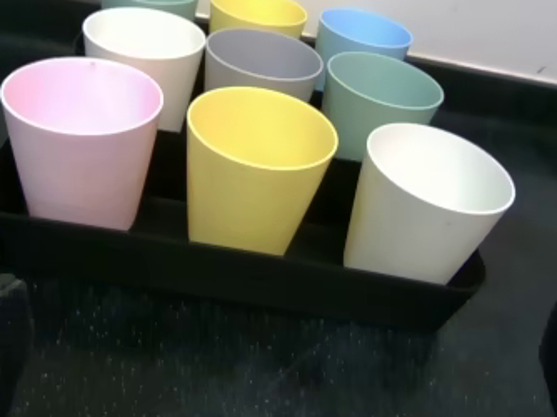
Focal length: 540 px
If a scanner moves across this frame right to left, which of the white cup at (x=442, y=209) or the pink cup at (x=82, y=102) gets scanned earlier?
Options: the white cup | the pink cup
the white cup
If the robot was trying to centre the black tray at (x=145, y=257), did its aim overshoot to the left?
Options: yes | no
no
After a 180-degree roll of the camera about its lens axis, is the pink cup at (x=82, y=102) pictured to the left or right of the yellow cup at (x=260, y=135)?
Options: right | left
right
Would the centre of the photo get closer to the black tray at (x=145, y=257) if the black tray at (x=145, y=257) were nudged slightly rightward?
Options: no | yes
yes
